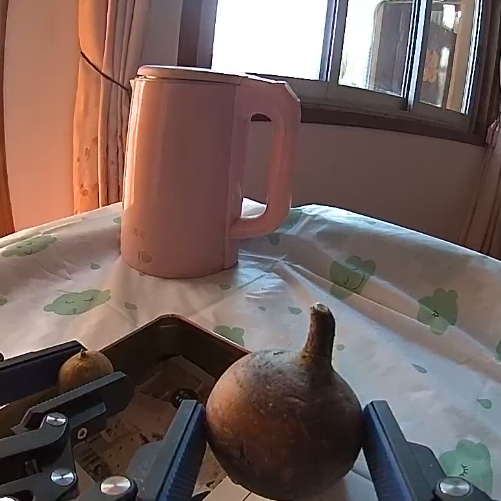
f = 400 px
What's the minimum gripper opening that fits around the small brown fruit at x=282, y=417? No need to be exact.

The small brown fruit at x=282, y=417: about 42 mm.

